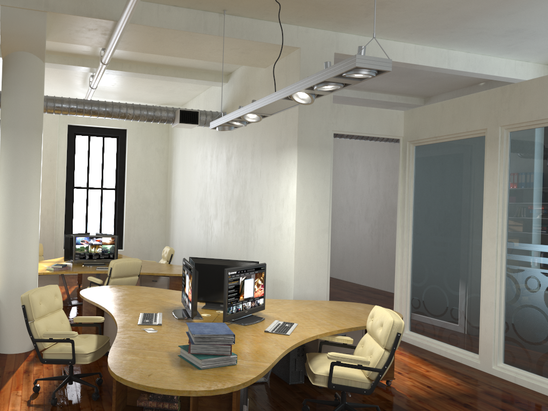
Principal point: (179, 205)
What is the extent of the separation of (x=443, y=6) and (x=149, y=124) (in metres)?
8.31

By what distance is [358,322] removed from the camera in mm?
4868

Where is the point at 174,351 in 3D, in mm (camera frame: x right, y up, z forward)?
(-35, -1135, 3694)

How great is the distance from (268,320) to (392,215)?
307 inches

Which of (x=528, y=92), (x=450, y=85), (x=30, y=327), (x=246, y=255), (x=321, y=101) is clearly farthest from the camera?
(x=450, y=85)

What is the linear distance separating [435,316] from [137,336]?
462 centimetres

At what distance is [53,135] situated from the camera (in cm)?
1213

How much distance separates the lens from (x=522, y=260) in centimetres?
540

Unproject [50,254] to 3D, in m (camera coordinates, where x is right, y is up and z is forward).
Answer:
(-3.28, -1.25, 12.12)

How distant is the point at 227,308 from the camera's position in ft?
14.8

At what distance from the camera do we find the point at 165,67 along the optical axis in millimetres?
8757

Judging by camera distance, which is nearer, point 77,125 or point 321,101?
point 321,101

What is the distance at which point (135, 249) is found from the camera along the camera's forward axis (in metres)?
13.0

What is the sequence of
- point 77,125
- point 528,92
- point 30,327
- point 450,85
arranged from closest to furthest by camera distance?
1. point 30,327
2. point 528,92
3. point 450,85
4. point 77,125

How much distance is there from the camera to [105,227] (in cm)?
2084

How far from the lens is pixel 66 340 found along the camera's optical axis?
4.36 meters

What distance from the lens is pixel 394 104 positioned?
10471 mm

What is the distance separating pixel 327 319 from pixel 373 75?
8.59 feet

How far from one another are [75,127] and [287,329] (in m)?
9.65

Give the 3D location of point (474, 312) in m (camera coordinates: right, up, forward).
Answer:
(3.71, -1.34, 5.95)

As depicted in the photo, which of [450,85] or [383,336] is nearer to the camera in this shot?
[383,336]

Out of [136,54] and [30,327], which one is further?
[136,54]

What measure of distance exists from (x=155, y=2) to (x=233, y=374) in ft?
15.4
